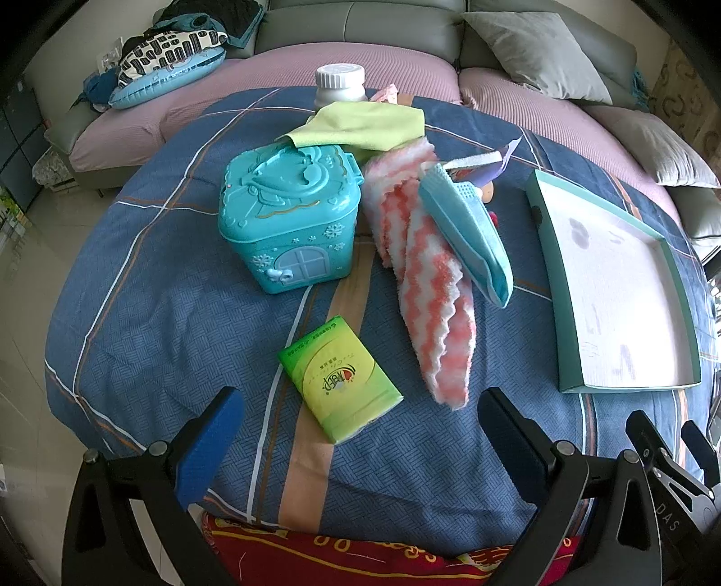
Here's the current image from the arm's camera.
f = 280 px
What's the distance from my viewpoint to the pink-and-white zigzag cloth?
15.7 cm
Locate the tray with one point.
x=548, y=253
Find the distance between the spot at pixel x=313, y=519 and the spot at pixel x=237, y=224.
18.7 cm
What is the distance between the spot at pixel x=264, y=258 and the spot at pixel x=482, y=300, measured point to point?
16.7 cm
What's the range from the camera to the teal house-shaped plastic box?
14.1 cm
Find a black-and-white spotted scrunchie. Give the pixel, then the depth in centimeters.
I don't see a black-and-white spotted scrunchie.
